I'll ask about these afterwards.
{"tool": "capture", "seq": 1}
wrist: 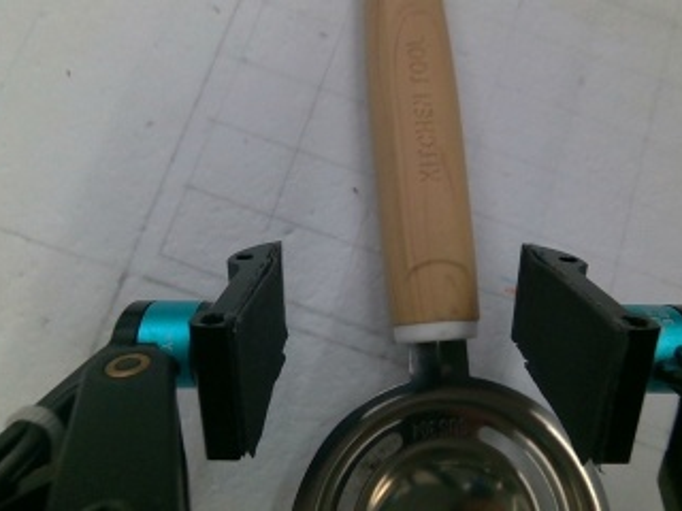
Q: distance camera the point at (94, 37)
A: From where the picture was taken, the point at (94, 37) is about 129 mm away.
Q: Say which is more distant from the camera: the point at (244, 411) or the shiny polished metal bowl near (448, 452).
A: Comparing the point at (244, 411) with the shiny polished metal bowl near (448, 452), the object at greater depth is the shiny polished metal bowl near (448, 452).
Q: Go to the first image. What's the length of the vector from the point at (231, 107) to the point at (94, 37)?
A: Between the point at (231, 107) and the point at (94, 37), the distance is 43 mm.
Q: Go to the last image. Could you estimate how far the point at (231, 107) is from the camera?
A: Along the camera's viewing axis, the point at (231, 107) is 128 mm out.
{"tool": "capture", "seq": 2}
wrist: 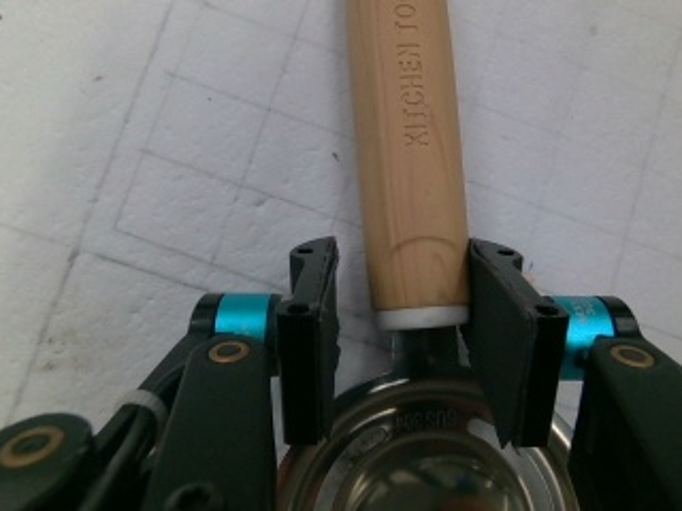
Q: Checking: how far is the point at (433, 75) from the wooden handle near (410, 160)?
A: distance from the point at (433, 75) to the wooden handle near (410, 160) is roughly 19 mm
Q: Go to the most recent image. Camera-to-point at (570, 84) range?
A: The distance between the lens and the point at (570, 84) is 116 mm.
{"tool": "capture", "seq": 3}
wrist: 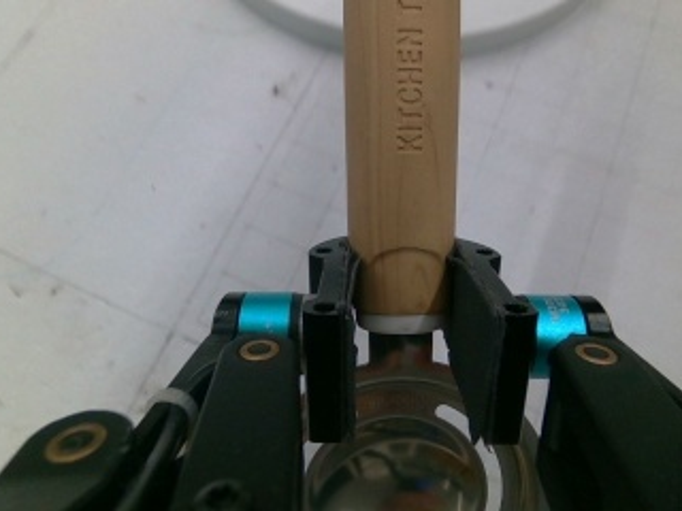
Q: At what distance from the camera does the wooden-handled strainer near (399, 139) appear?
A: The camera sees the wooden-handled strainer near (399, 139) at a depth of 92 mm.
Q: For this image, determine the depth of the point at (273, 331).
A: From the lens, the point at (273, 331) is about 79 mm away.
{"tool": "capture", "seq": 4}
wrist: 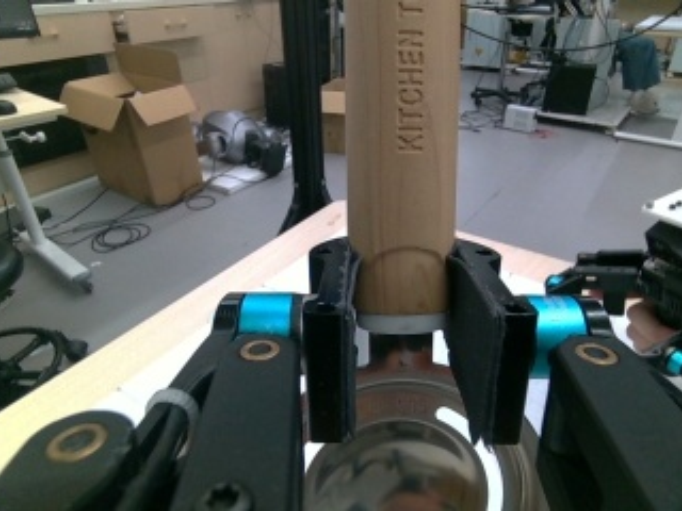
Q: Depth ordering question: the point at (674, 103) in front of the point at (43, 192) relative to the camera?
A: no
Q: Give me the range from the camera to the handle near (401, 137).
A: The range from the camera to the handle near (401, 137) is 91 mm.
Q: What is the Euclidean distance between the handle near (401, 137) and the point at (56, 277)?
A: The handle near (401, 137) and the point at (56, 277) sit about 1943 mm from each other.
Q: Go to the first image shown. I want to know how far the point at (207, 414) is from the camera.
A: The point at (207, 414) lies at roughly 71 mm from the camera.
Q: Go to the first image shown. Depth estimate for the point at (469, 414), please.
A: The depth of the point at (469, 414) is 107 mm.
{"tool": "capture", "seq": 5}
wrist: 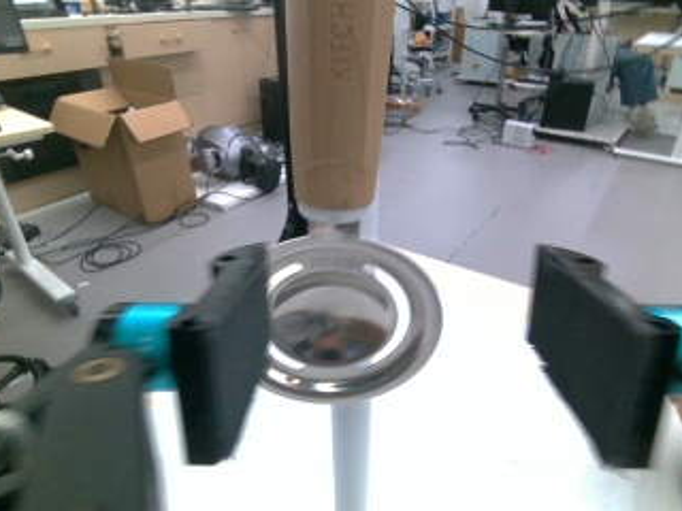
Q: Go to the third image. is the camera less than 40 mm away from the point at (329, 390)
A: no
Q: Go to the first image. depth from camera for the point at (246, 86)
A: Looking through the camera, the point at (246, 86) is about 129 mm away.
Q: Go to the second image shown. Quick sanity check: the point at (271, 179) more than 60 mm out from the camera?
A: yes
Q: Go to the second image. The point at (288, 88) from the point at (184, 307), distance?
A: The distance of the point at (288, 88) from the point at (184, 307) is about 58 mm.
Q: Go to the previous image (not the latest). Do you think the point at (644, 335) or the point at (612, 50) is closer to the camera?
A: Of the point at (644, 335) and the point at (612, 50), nearest the camera position is the point at (644, 335).
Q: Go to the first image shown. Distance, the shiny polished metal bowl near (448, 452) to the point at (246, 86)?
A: The shiny polished metal bowl near (448, 452) and the point at (246, 86) sit about 109 mm from each other.
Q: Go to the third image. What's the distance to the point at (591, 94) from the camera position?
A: The point at (591, 94) sits 188 mm from the camera.
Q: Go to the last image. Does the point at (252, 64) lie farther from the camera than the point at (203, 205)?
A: yes
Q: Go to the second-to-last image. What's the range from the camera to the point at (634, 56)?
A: The point at (634, 56) sits 3353 mm from the camera.
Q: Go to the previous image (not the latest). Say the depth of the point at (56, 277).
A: The camera is separated from the point at (56, 277) by 1720 mm.
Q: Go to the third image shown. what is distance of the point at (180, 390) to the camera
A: Seen from the camera, the point at (180, 390) lies at a depth of 68 mm.
